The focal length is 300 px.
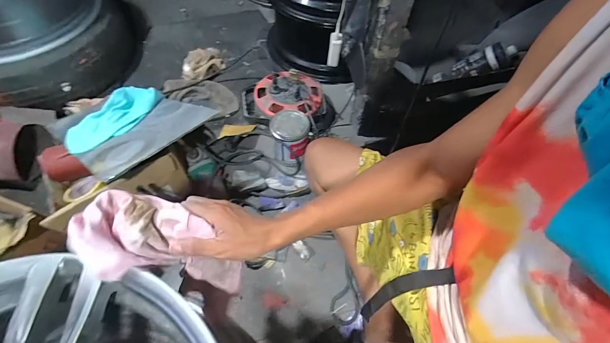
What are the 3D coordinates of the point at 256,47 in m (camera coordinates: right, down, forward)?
(-0.185, -0.475, 1.149)

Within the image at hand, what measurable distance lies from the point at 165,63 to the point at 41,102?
0.392m

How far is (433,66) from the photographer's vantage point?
103.7cm

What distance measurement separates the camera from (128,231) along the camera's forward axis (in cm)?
35.6

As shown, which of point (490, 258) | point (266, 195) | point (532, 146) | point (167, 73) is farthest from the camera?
point (167, 73)

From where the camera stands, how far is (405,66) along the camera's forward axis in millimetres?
994

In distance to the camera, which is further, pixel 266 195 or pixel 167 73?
pixel 167 73

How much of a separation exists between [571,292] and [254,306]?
0.605 meters

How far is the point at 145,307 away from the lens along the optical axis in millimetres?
369

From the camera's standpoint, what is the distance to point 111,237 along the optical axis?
1.114 ft

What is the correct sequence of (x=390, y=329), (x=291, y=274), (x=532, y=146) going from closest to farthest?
(x=532, y=146)
(x=390, y=329)
(x=291, y=274)

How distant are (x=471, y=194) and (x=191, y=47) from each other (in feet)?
3.874

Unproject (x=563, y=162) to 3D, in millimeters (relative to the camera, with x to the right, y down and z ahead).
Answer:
(202, -7, 234)

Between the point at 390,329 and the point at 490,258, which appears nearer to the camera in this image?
the point at 490,258

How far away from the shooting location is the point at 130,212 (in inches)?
14.43

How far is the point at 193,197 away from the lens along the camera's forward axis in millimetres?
426

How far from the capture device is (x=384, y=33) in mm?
558

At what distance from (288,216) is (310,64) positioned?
77.9 cm

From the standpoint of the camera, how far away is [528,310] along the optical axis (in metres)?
0.256

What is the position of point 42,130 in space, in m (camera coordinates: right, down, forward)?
(-0.736, -0.116, 0.840)

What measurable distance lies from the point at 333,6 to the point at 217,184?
592 millimetres

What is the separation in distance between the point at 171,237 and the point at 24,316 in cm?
16.7

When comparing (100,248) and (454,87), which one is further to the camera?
(454,87)
